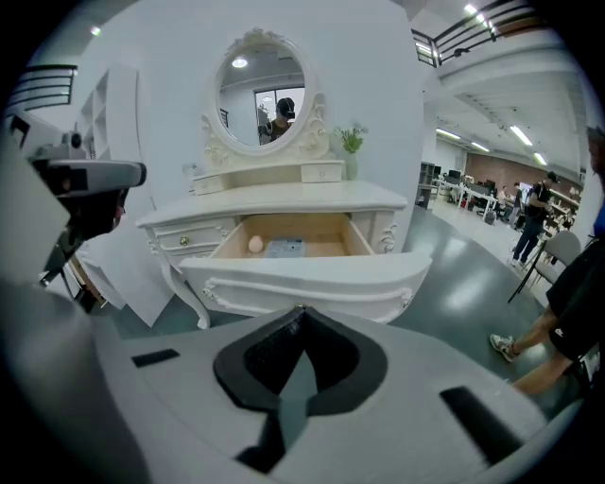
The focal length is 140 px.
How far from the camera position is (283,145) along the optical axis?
607 millimetres

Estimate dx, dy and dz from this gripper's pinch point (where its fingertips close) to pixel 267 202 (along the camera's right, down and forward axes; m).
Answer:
(-0.089, -0.143, 0.243)

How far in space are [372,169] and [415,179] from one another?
1.035 ft

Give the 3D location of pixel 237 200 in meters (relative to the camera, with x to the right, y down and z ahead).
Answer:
(-0.202, -0.112, 0.399)

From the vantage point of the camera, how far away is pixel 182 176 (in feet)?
2.021

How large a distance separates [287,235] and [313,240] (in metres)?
0.088

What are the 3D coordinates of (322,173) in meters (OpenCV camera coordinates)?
(0.077, -0.272, 0.565)

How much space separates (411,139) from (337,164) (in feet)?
1.723

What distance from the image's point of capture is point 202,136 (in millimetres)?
574

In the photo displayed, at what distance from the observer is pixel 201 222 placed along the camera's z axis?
0.384m

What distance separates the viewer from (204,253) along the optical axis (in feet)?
1.431

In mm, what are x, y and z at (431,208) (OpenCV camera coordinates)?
(3689, -859, 3274)

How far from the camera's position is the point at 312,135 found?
58.3cm

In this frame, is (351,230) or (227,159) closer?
(351,230)

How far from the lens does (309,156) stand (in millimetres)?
636

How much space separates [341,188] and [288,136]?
0.390 meters

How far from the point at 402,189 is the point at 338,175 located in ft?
1.528

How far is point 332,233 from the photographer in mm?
473

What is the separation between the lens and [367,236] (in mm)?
407

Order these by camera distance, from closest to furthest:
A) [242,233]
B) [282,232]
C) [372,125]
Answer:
[242,233] < [282,232] < [372,125]

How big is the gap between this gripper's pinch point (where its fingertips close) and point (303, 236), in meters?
0.360

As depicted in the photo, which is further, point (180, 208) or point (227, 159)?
point (227, 159)

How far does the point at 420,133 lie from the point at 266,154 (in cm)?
87.8

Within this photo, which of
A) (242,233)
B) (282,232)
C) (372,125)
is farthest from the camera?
(372,125)

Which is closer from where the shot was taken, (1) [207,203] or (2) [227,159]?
(1) [207,203]

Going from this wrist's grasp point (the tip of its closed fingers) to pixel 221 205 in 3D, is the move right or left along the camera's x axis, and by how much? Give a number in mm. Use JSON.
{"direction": "left", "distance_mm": 232}
